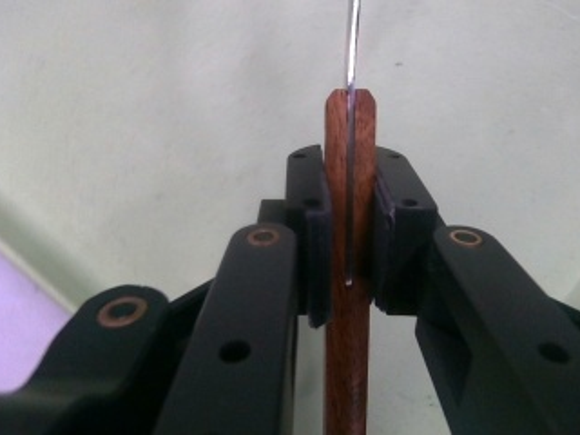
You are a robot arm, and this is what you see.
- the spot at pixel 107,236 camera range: 5 inches
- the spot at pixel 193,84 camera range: 5 inches
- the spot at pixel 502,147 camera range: 6 inches
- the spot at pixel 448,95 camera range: 6 inches
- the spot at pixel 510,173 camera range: 6 inches
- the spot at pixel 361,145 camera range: 3 inches
